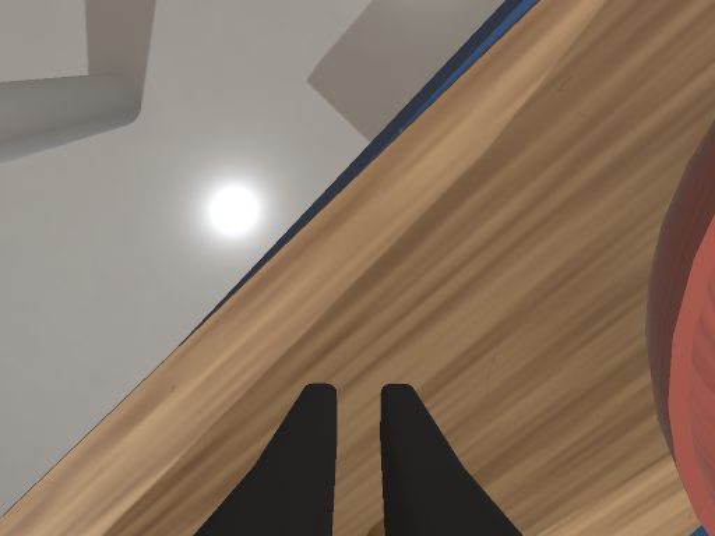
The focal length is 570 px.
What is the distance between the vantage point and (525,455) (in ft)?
0.51

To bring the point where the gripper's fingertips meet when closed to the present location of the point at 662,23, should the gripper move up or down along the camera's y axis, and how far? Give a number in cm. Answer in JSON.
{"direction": "up", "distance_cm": 8.0}

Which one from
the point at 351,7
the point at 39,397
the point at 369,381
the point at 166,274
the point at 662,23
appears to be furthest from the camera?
the point at 39,397

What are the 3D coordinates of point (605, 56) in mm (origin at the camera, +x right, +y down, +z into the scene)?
(52, -44, 120)

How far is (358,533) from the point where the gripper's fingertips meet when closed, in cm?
6.7

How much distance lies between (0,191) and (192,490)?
110.8 cm

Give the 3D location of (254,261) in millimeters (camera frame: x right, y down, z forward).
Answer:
(-198, -12, 1107)

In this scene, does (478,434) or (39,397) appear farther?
(39,397)

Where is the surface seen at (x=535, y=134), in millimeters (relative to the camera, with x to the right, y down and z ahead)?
(39, -29, 126)

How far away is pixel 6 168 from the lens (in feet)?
3.43

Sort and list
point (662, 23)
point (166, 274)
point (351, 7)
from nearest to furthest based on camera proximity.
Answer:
point (662, 23)
point (351, 7)
point (166, 274)

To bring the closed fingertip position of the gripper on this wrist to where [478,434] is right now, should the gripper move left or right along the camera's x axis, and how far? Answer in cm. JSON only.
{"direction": "right", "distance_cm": 3.2}

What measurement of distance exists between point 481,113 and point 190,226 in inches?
40.12

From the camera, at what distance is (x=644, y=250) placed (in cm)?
13.5

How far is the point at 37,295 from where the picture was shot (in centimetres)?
113.4

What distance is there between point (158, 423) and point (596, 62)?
0.14 metres

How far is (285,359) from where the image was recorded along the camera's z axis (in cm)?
14.6

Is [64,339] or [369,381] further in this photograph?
[64,339]

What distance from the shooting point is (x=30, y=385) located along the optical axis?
120.7cm

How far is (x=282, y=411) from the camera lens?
15.1cm

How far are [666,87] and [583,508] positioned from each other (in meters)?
0.11

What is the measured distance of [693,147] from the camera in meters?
0.13

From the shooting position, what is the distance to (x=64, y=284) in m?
1.12

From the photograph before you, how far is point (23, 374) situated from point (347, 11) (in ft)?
3.19

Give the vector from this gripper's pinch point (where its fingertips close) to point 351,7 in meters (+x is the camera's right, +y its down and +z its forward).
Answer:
(-0.011, -0.461, 0.832)

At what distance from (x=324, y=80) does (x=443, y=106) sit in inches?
36.07
